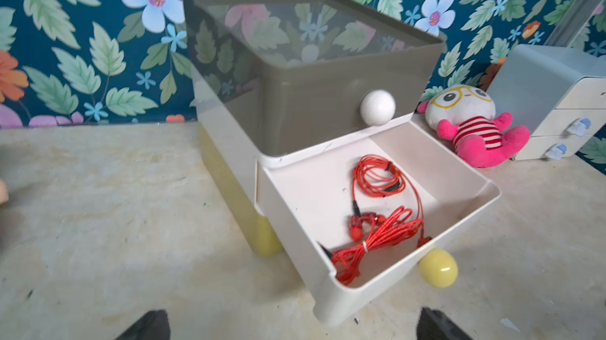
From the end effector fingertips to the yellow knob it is 0.161 meters.
